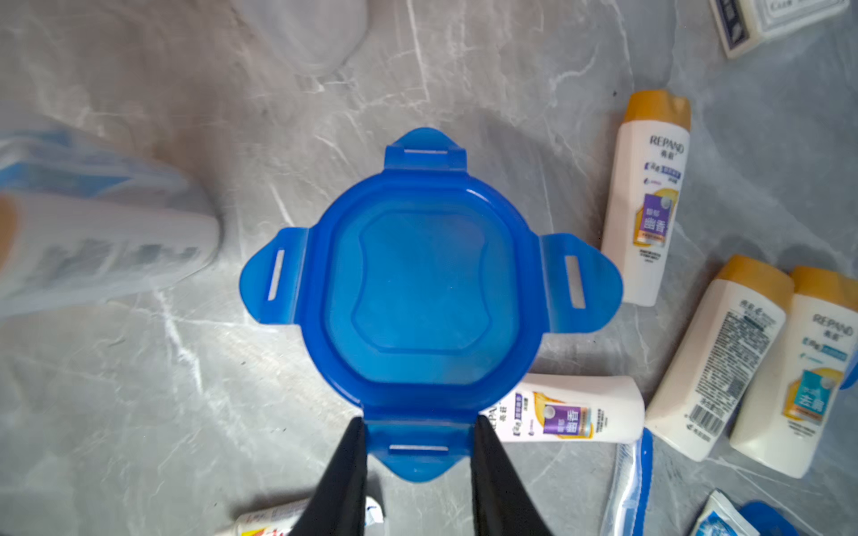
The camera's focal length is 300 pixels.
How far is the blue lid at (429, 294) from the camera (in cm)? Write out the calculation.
True span ≈ 8.3 cm
Edge pixels: (337, 198), (515, 383)
Span in the image = √((515 - 337)² + (383 - 198)²) = 257 px
Depth = focal length · true span / span in the image = 300 · 8.3 / 257 = 9.7 cm
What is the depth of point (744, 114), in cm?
20.2
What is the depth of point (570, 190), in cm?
20.1
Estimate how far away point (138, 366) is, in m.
0.197
